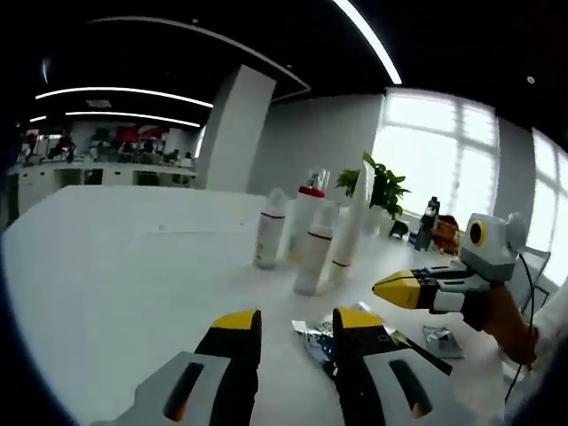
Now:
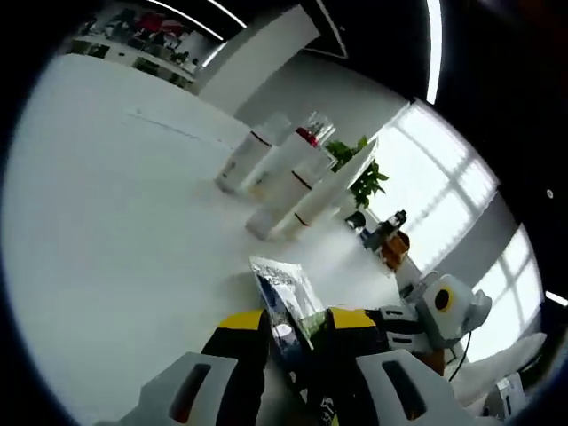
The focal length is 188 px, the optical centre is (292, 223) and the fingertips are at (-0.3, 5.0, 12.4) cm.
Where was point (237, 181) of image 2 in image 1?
[270, 257]
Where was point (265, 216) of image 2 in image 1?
[304, 278]
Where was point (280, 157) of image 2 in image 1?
[297, 220]
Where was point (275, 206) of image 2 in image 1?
[307, 267]
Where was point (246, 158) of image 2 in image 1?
[269, 236]
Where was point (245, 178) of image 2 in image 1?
[277, 250]
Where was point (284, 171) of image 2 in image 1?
[303, 233]
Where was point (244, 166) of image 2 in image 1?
[271, 243]
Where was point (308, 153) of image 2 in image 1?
[318, 205]
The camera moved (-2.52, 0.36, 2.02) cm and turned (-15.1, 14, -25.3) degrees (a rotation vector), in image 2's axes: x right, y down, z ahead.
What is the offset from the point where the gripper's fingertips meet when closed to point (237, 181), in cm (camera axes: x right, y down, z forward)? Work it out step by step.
Same point in image 1: (270, 257)
Lens distortion: too large to triangulate
Depth by eye ≈ 23.7 cm
Right of the camera ≈ -7.3 cm
Down from the camera ≈ -5.6 cm
From the fingertips = (right, down, depth) - fingertips = (-7.3, -5.6, 23.7) - (-0.3, 5.0, 12.4) = (-7.0, -10.6, 11.3) cm
Is that point where the fingertips would close? no
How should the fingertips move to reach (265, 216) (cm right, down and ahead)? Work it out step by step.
Same point in image 1: (304, 278)
Lens distortion: small
Corrected for the turn = (304, 278) rotated by (15.1, -14, 25.3) degrees = (246, 219)
Parallax in x = 246 - 265 = -19 px
Pixels from centre = 246 - 292 = -46 px
Depth = (focal length · move right - pixels from centre · move ahead) / parallax = (188 · (-2.52) - (-46) · 2.02) / (-19) = (-473.76 - (-92.92)) / (-19) = -380.84 / (-19) = 20.0 cm
Right of the camera = (x - centre x) · depth / focal length = (265 - 292) · 20.0 / 188 = -2.9 cm
Down from the camera = (y - centre y) · depth / focal length = (216 - 223) · 20.0 / 188 = -0.7 cm
From the fingertips = (right, down, depth) - fingertips = (-2.9, -0.7, 20.0) - (-0.3, 5.0, 12.4) = (-2.6, -5.7, 7.6) cm
Is that point where the fingertips would close? no
